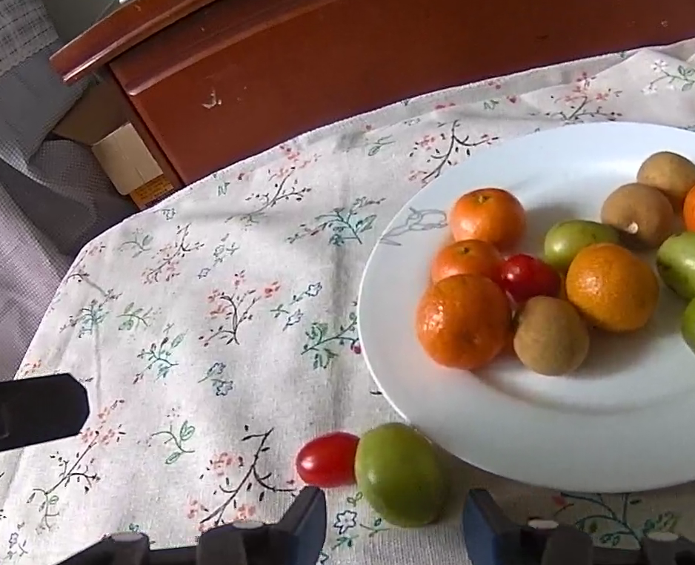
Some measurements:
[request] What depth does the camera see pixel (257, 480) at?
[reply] Its depth is about 20.5 centimetres.
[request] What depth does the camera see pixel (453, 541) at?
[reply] Its depth is about 15.5 centimetres.
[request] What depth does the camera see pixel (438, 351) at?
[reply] Its depth is about 18.5 centimetres.
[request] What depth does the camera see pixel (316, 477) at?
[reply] Its depth is about 18.3 centimetres.
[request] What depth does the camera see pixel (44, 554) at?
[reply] Its depth is about 22.2 centimetres.
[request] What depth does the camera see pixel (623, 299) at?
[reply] Its depth is about 16.5 centimetres.
